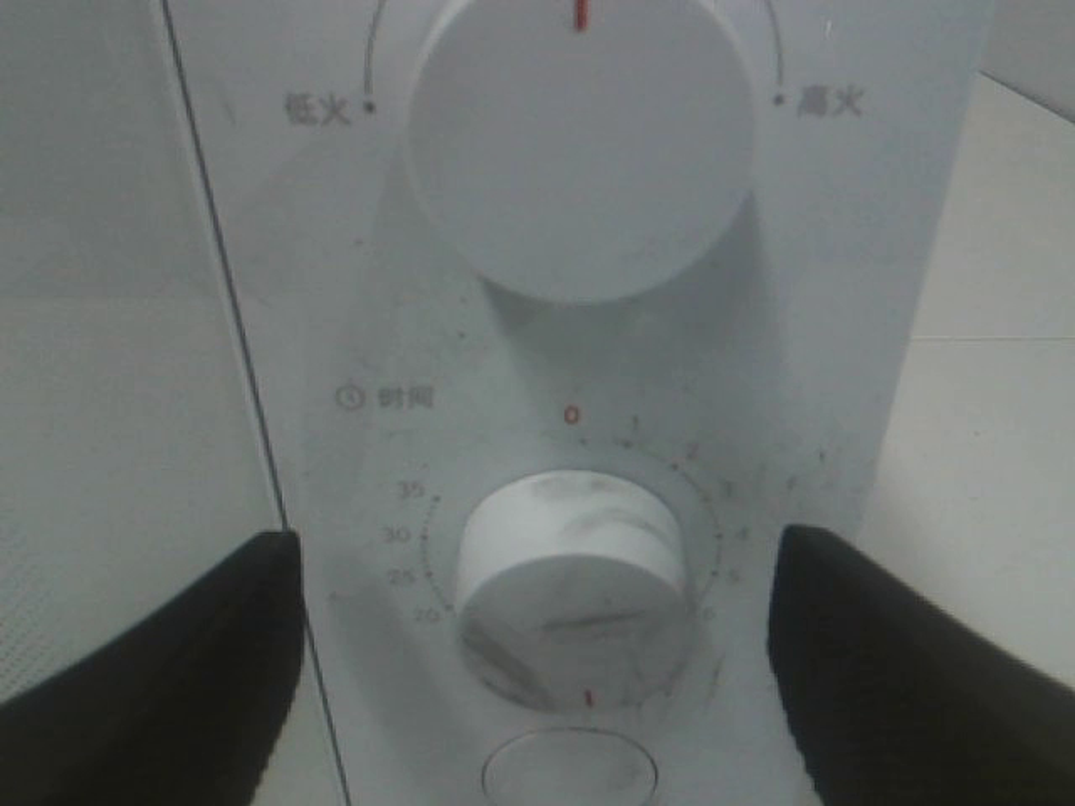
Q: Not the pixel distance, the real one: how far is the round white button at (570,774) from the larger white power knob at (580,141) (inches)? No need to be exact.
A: 5 inches
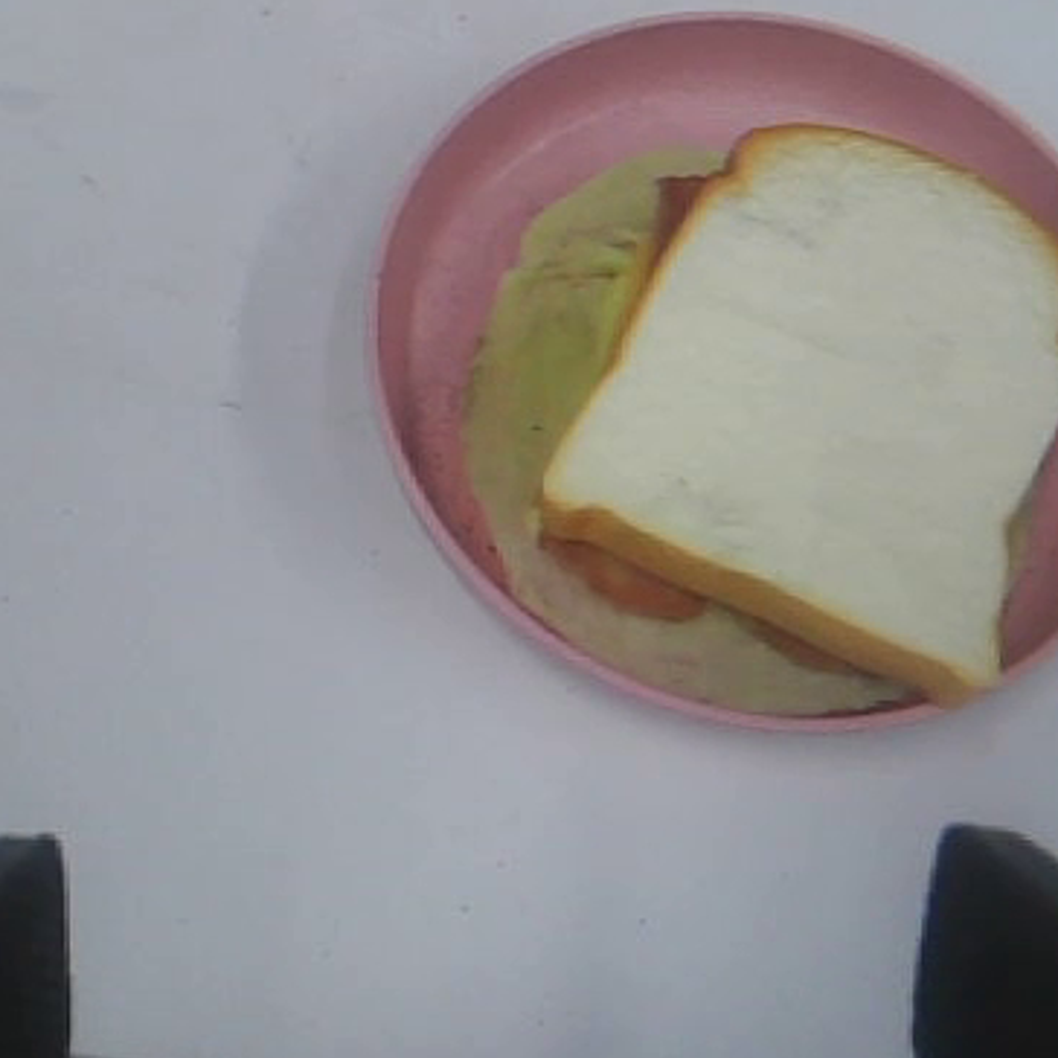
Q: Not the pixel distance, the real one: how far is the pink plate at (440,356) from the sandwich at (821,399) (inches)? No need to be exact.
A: 4 inches
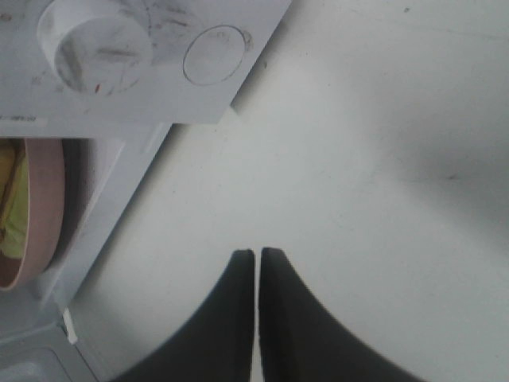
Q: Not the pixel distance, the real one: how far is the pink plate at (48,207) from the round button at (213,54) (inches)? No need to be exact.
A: 7 inches
